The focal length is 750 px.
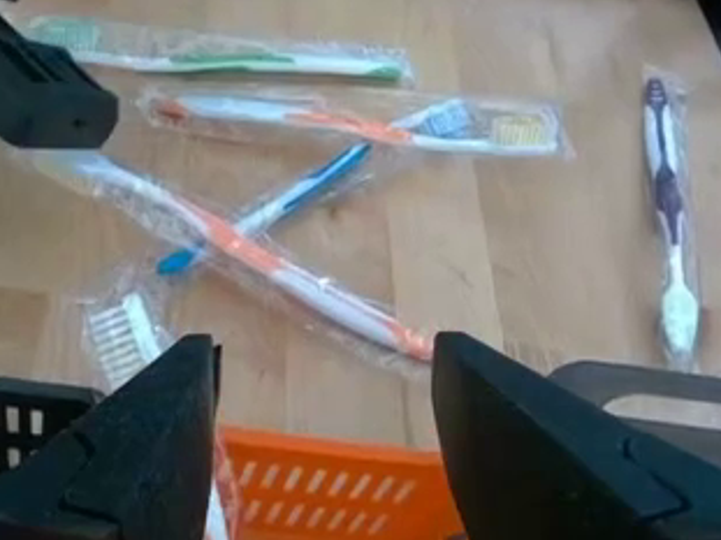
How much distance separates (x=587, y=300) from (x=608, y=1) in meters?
0.232

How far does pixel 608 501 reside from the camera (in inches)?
2.66

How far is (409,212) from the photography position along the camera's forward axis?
346 mm

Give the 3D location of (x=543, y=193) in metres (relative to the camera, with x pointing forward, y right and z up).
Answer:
(0.380, 0.087, 0.038)

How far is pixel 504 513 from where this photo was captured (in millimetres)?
88

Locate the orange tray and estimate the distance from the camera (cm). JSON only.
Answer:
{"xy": [339, 522], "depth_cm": 25.0}

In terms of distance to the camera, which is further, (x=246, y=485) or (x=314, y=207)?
(x=314, y=207)

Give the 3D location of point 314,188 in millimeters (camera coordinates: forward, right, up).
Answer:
(327, -21, 36)

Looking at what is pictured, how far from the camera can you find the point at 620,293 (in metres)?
0.362

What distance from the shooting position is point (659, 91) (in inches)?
17.40

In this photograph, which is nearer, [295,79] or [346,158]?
[346,158]

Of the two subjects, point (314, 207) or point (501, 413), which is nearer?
point (501, 413)

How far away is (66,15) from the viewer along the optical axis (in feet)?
1.120

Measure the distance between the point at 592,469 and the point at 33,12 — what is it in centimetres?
34.7

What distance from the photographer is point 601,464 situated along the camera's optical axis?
72mm

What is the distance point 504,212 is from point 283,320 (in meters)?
0.127

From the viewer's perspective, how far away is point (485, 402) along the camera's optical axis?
9.1 centimetres

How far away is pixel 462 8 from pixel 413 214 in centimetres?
16.0
